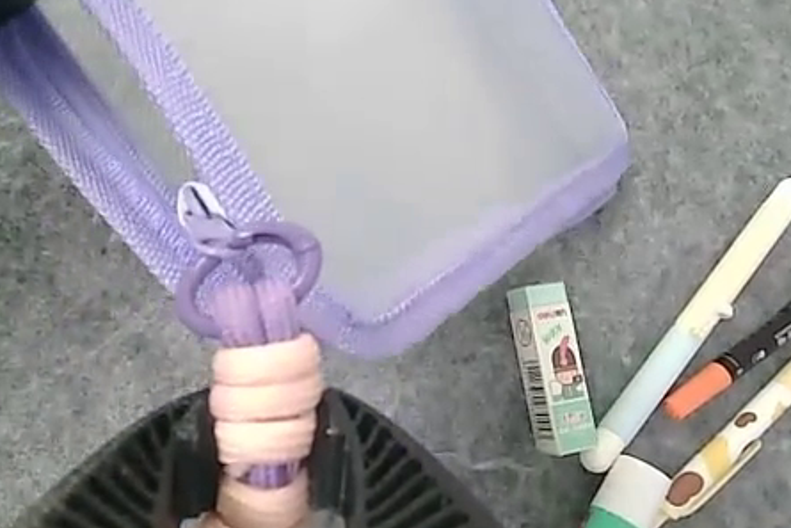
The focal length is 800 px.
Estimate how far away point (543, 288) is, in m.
0.287
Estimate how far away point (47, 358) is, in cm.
27.0
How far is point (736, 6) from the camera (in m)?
0.336
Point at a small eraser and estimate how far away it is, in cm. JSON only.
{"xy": [550, 363], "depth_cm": 28.3}
